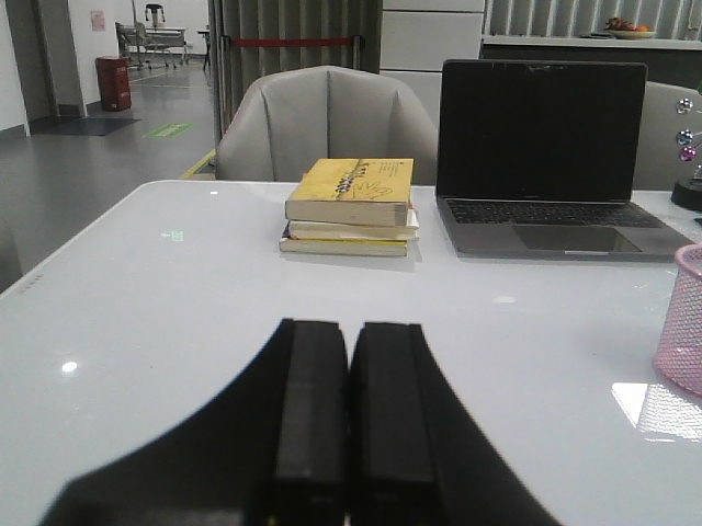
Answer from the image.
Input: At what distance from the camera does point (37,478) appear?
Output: 0.324 m
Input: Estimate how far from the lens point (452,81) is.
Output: 0.800 m
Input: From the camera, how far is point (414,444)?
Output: 0.078 m
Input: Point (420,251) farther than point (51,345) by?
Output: 0.207 m
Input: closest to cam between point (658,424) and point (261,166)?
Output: point (658,424)
